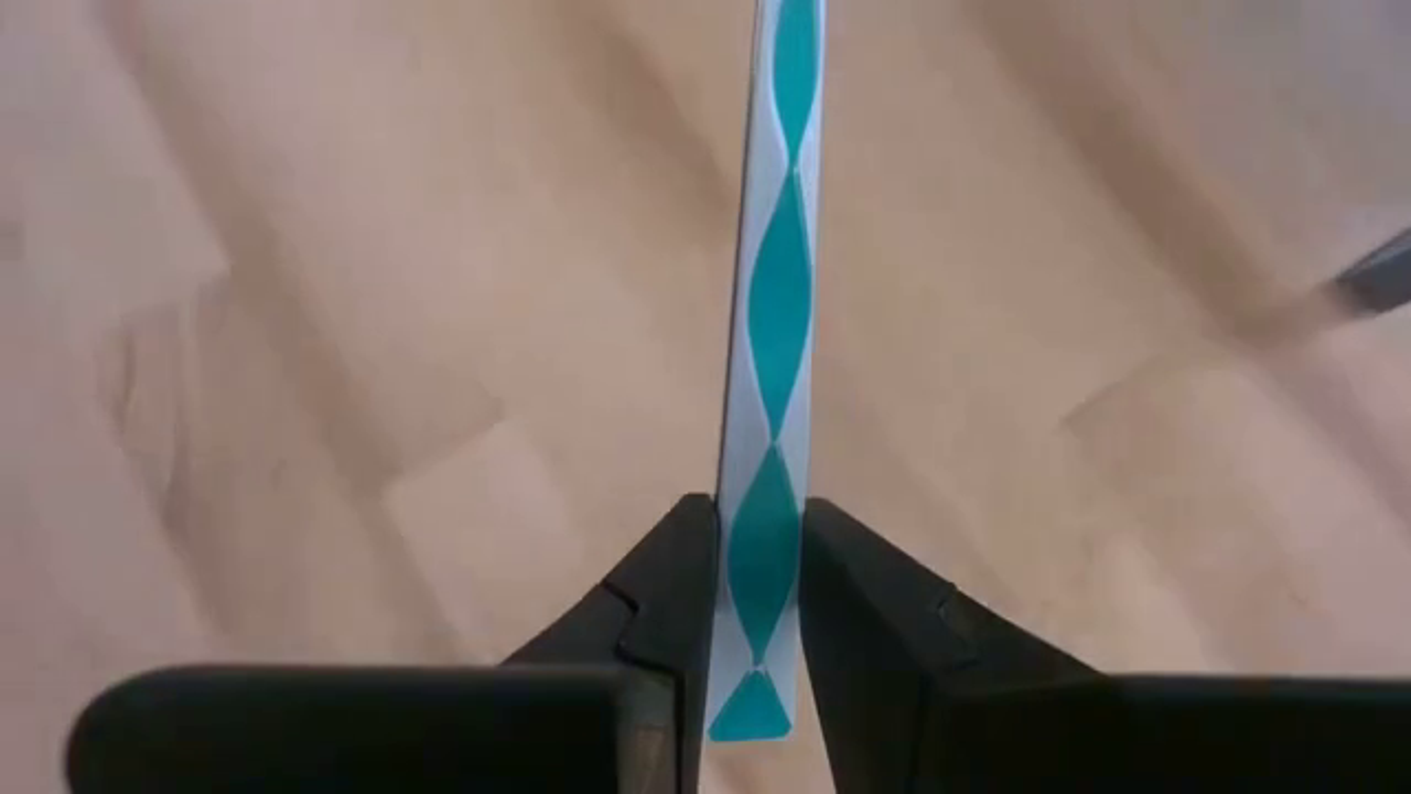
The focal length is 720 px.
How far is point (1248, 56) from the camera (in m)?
0.25
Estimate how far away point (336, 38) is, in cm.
22.3
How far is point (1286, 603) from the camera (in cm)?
21.0
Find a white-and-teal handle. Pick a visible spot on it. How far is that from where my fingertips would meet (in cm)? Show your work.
Where the fingertips would meet: at (769, 524), depth ~ 10.9 cm
White-and-teal handle: at (752, 693), depth ~ 9.6 cm
Forward = object depth - fingertip depth = 9.6 - 10.9 = -1.3 cm
Right of the fingertips ~ -0.3 cm
Down from the fingertips ~ 2.1 cm
Straight-line distance = sqrt(forward**2 + right**2 + down**2) = sqrt((-1.3)**2 + (-0.3)**2 + 2.1**2) = 2.5 cm
